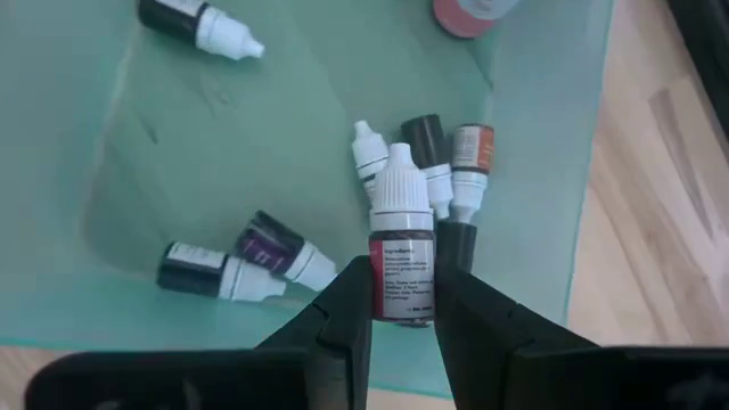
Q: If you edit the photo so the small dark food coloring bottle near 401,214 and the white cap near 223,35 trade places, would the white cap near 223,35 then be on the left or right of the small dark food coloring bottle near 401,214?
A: right
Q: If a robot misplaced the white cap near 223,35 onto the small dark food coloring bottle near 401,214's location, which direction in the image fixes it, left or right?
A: left
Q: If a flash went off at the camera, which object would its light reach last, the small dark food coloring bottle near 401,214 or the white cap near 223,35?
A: the white cap
